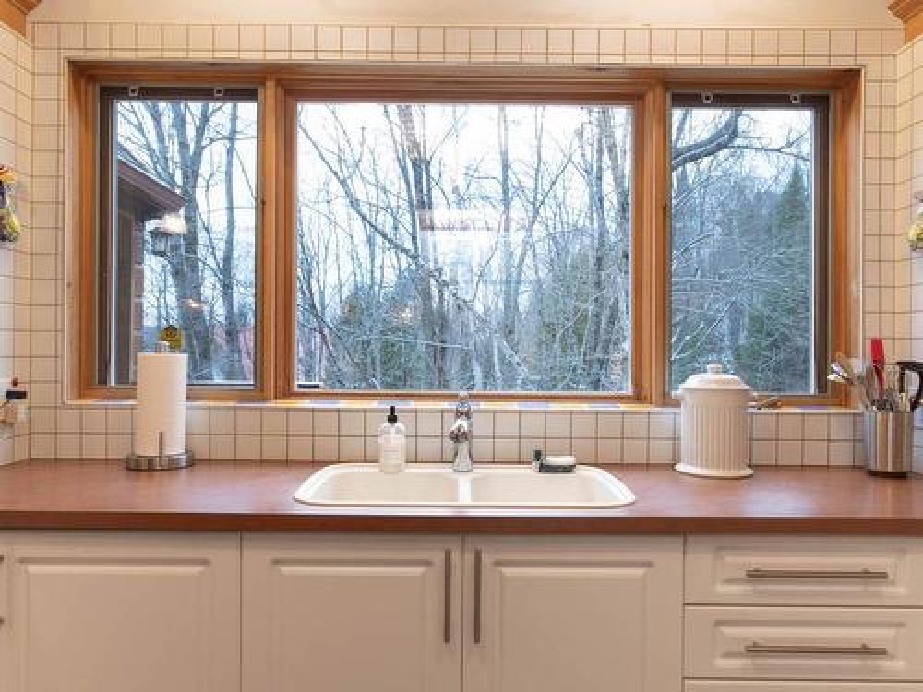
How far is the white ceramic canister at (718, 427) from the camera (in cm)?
173.8
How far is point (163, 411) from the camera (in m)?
1.770
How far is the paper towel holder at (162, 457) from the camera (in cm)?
177.1
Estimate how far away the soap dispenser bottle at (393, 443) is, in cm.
179.0
